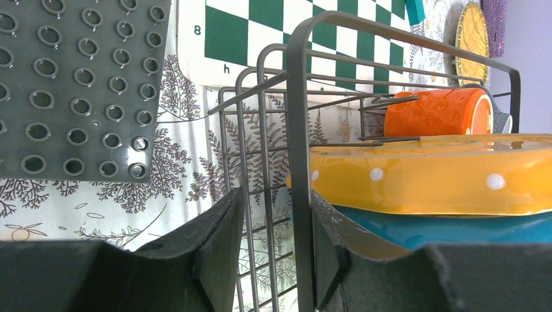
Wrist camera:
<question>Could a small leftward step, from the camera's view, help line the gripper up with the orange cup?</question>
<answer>No.</answer>
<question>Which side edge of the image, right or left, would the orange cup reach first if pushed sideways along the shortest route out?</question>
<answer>Right.</answer>
